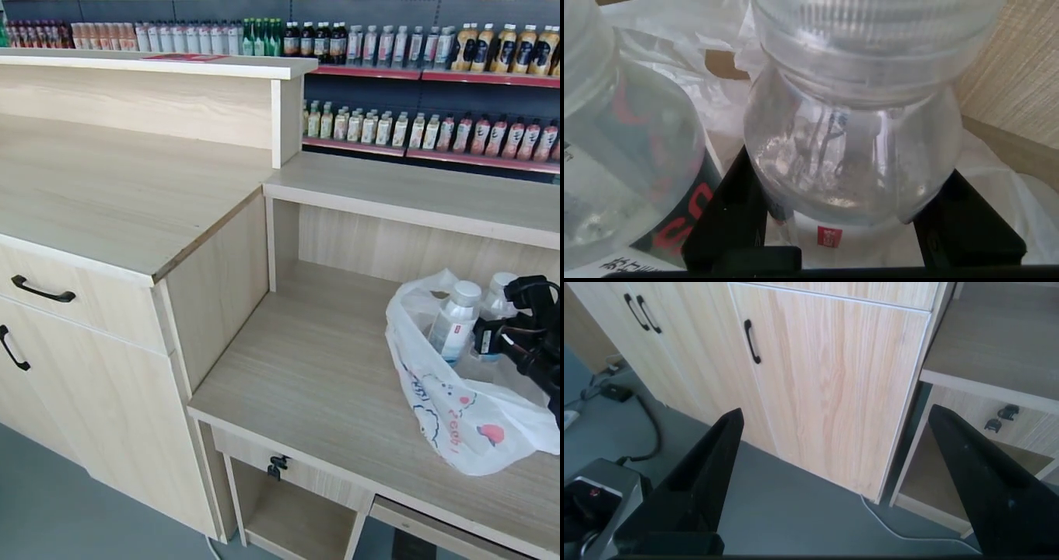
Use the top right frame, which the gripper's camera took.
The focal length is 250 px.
Tell me how far into the scene the spot at (1040, 51) sits, measured from the camera. In centimeters, please.
18.9 cm.
Is the spot at (1045, 181) or is the spot at (990, 60) the farther one from the camera?
The spot at (1045, 181).
Depth order question: does the spot at (1038, 87) come after the spot at (998, 193) going away from the camera?
No.
